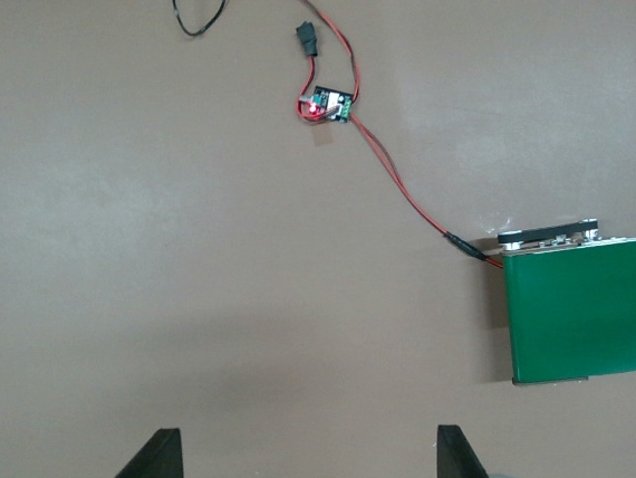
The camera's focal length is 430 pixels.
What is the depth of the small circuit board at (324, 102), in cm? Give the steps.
Actual size ≈ 4.8 cm
Edge pixels: (311, 99), (349, 109)
Size in pixels = √((349 − 311)² + (109 − 99)²) = 39 px
Distance = focal length × actual size / size in pixels = 430 × 4.8 / 39 = 52.9 cm
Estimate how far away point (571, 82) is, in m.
0.520
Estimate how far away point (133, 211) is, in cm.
57.1
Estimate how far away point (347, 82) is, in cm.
53.5
